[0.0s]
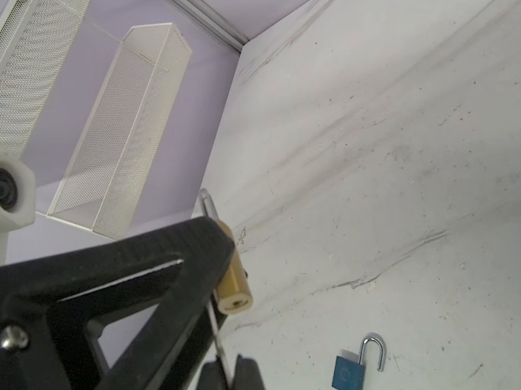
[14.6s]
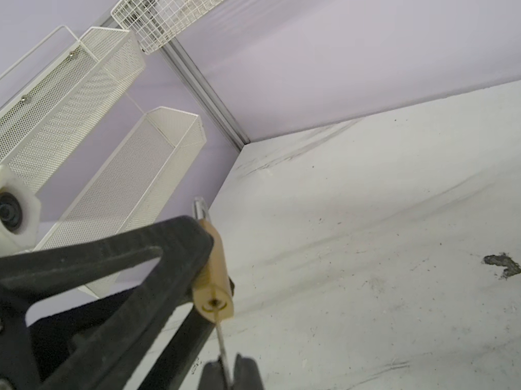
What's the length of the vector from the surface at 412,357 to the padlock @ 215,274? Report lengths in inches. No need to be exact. Roughly 13 inches.
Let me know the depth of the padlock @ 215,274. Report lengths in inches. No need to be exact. Roughly 4 inches.
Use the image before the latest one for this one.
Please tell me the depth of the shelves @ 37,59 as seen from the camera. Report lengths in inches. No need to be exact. Roughly 17 inches.
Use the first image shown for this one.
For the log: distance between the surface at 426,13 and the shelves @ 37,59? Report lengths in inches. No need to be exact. Roughly 19 inches.
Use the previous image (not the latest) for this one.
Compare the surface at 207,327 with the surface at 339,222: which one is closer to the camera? The surface at 207,327.
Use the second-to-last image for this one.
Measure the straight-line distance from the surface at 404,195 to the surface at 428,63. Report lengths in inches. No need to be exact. Roughly 5 inches.
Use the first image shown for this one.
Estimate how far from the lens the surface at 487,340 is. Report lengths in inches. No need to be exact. Roughly 10 inches.
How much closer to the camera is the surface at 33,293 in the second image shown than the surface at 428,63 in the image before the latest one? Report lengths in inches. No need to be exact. 11 inches.
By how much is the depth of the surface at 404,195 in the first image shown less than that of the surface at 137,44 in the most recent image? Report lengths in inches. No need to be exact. 7 inches.
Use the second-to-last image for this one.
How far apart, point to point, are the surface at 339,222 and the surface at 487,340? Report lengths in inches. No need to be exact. Roughly 6 inches.
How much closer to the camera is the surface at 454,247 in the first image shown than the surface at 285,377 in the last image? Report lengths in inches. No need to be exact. 5 inches.
